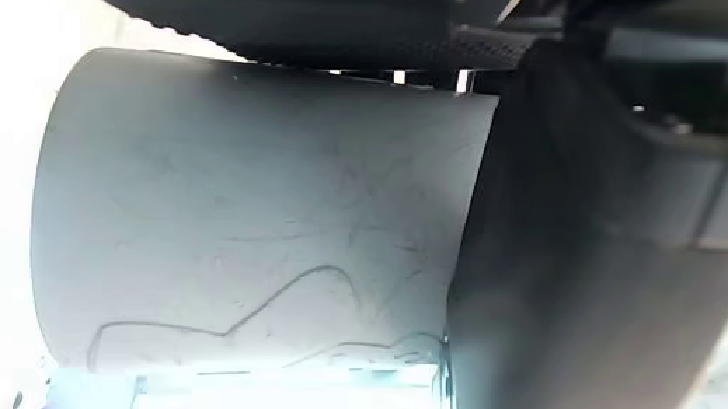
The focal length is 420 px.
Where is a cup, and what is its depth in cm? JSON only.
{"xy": [261, 237], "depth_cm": 7.6}
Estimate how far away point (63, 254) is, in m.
0.07
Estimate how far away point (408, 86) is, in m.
0.09
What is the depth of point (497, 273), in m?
0.06
